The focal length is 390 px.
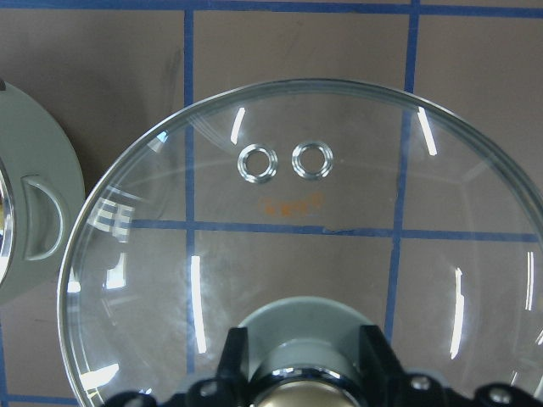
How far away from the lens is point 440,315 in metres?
0.408

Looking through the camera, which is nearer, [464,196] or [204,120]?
[204,120]

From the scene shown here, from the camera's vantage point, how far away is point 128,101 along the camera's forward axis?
431 millimetres

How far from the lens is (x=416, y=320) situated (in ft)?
1.408

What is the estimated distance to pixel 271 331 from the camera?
0.150 metres

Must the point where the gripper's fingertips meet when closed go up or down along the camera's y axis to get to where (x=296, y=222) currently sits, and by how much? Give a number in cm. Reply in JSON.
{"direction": "up", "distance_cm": 3.6}

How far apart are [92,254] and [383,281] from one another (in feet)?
1.102

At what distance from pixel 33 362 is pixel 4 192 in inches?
11.39

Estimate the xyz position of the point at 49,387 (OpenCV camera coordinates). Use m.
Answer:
(-0.289, 0.237, 0.496)

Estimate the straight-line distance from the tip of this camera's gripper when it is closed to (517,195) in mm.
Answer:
125

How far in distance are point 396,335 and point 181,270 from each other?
0.245 meters

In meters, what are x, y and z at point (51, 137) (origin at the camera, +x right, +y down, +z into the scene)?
(-0.220, -0.062, 0.382)

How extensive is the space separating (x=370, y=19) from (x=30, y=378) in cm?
59.1

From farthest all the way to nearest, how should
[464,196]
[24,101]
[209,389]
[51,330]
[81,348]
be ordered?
[51,330] > [464,196] > [24,101] > [81,348] > [209,389]

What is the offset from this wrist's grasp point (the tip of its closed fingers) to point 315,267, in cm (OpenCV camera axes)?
(3.4, 1.7, 29.2)

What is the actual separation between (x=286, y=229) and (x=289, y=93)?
23.5 cm

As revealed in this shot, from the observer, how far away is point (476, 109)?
420 millimetres

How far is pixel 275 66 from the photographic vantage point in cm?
41.9

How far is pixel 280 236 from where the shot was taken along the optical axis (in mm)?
438

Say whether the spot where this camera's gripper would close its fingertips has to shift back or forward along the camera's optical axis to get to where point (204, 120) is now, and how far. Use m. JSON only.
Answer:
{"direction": "forward", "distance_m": 0.052}

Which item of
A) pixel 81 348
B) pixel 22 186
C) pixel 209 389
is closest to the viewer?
pixel 209 389

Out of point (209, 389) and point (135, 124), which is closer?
point (209, 389)

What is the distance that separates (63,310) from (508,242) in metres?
0.393

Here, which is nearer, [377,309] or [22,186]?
[22,186]

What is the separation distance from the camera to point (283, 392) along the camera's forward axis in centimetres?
12.4

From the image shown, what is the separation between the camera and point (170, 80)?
42.6cm

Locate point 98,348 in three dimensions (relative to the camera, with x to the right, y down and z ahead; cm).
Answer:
(-9.7, 8.0, 21.3)
